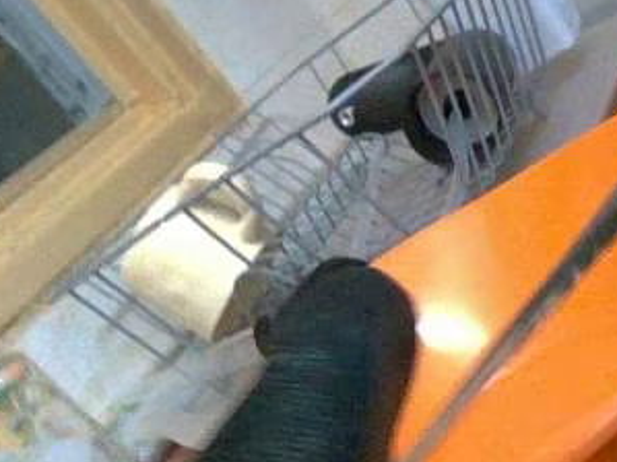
How far into the scene is the point at x=192, y=304, counting from the camera? No need to be exact. Spell it out.
fifty-two centimetres
How far is the point at x=190, y=298 from where the picture was taken? No need to be exact. Spell it out.
fifty-two centimetres
So which is further, the point at x=291, y=75 or the point at x=67, y=250?
the point at x=291, y=75
Any idea how far the point at x=516, y=145 is from the point at x=246, y=318? No need to be exact. Spell it out.
twenty centimetres
Could you tell me how far apart the point at x=192, y=304 and the point at x=291, y=75 really are? No need to be exact. Spell it out.
thirty-one centimetres
is the point at x=516, y=145 closer than 30 centimetres to the camera
no
Report the depth value at the point at x=168, y=333. No need to be exact. Spell it out.
fifty-six centimetres
